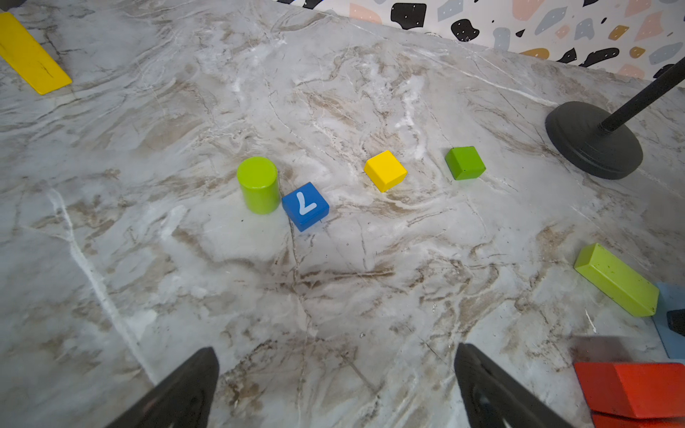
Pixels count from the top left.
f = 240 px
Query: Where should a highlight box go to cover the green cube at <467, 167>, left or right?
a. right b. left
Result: a
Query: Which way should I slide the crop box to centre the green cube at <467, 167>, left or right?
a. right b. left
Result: a
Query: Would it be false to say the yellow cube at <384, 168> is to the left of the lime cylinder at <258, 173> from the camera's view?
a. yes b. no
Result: a
